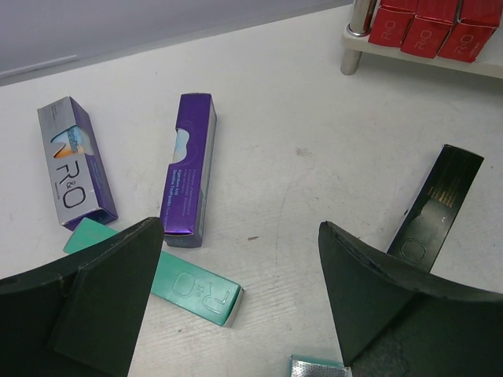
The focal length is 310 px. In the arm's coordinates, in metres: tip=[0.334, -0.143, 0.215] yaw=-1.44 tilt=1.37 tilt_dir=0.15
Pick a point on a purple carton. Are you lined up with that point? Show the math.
Purple carton: at (187, 180)
Going straight down, the gripper lands at: (259, 296)
Error right in the picture ≈ -0.077 m
Error up in the picture ≈ 0.114 m
Picture right, in the arm's axes = (cos(yaw), sin(yaw)) = (cos(-1.44), sin(-1.44)) = (0.130, -0.991)
Picture up, in the arm's axes = (-sin(yaw), cos(yaw)) = (0.991, 0.130)
Move = error right · picture right + error up · picture up = -0.077 · (0.130, -0.991) + 0.114 · (0.991, 0.130) = (0.103, 0.091) m
New position = tip + move = (0.334, -0.143) + (0.103, 0.091) = (0.437, -0.052) m
Distance to move = √(0.103² + 0.091²) = 0.137 m
Lined up (within 0.02 m)? 0.137 ≥ 0.02, so no
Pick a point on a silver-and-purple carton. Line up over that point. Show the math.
Silver-and-purple carton: at (81, 190)
Going straight down, the gripper lands at: (259, 296)
Error right in the picture ≈ -0.203 m
Error up in the picture ≈ 0.108 m
Picture right, in the arm's axes = (cos(yaw), sin(yaw)) = (cos(-1.44), sin(-1.44)) = (0.130, -0.991)
Picture up, in the arm's axes = (-sin(yaw), cos(yaw)) = (0.991, 0.130)
Move = error right · picture right + error up · picture up = -0.203 · (0.130, -0.991) + 0.108 · (0.991, 0.130) = (0.081, 0.215) m
New position = tip + move = (0.334, -0.143) + (0.081, 0.215) = (0.415, 0.072) m
Distance to move = √(0.081² + 0.215²) = 0.230 m
Already lined up (within 0.02 m)? 0.230 ≥ 0.02, so no
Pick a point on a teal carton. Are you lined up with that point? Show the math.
Teal carton: at (205, 294)
Going straight down, the gripper lands at: (259, 296)
Error right in the picture ≈ -0.048 m
Error up in the picture ≈ -0.006 m
Picture right, in the arm's axes = (cos(yaw), sin(yaw)) = (cos(-1.44), sin(-1.44)) = (0.130, -0.991)
Picture up, in the arm's axes = (-sin(yaw), cos(yaw)) = (0.991, 0.130)
Move = error right · picture right + error up · picture up = -0.048 · (0.130, -0.991) + (-0.006) · (0.991, 0.130) = (-0.012, 0.047) m
New position = tip + move = (0.334, -0.143) + (-0.012, 0.047) = (0.322, -0.096) m
Distance to move = √((-0.012)² + 0.047²) = 0.049 m
Lined up (within 0.02 m)? 0.049 ≥ 0.02, so no
